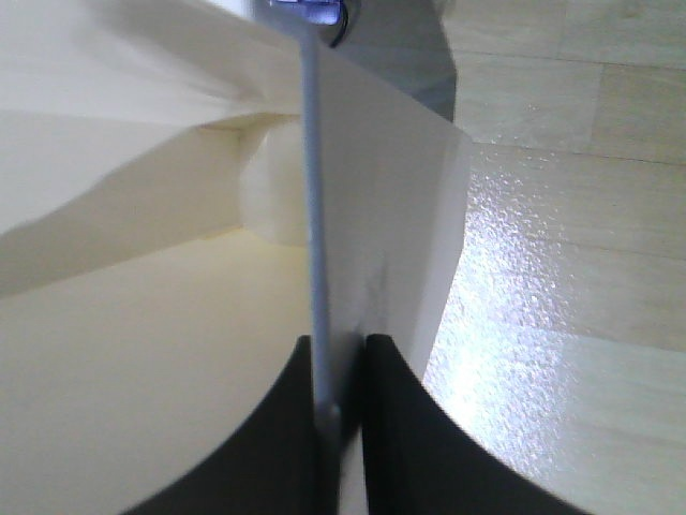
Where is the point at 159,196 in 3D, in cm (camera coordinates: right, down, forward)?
(-15.7, -3.8, 45.0)

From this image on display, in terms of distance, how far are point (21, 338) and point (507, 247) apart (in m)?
0.600

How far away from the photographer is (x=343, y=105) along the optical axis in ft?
0.331

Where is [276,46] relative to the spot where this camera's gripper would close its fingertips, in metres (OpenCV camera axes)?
(-0.016, -0.074, 0.000)

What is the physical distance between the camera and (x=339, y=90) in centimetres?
9.8

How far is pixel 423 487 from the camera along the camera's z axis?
64 mm

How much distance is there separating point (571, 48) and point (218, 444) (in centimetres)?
68.5

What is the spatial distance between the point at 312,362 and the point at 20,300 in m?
0.335

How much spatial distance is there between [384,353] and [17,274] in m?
0.349

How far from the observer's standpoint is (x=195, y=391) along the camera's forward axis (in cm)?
27.2

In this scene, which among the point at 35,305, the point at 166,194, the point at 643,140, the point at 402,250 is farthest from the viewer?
the point at 643,140

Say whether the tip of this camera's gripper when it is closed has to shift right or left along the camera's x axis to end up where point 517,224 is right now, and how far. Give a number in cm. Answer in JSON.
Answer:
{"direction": "right", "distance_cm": 24.0}

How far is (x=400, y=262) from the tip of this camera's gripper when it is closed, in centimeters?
5.4

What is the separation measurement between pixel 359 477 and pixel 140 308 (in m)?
0.277

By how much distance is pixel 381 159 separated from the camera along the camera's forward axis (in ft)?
0.431

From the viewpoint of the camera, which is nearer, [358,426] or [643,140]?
[358,426]

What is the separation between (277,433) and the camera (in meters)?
0.078

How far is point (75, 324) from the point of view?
1.092 feet

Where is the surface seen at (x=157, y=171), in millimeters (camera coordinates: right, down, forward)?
(-155, -58, 440)

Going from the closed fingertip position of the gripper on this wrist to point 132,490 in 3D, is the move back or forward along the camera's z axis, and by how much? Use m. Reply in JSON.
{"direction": "forward", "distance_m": 0.087}

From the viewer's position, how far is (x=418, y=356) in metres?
0.239

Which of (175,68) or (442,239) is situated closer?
(175,68)

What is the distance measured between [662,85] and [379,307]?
727 mm

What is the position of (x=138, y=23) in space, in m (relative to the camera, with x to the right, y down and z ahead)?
(-0.055, -0.059, 0.143)

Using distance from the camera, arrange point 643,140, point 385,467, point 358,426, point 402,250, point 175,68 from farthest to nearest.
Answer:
1. point 643,140
2. point 175,68
3. point 402,250
4. point 358,426
5. point 385,467

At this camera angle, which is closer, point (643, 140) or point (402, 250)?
point (402, 250)

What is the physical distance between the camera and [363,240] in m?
0.120
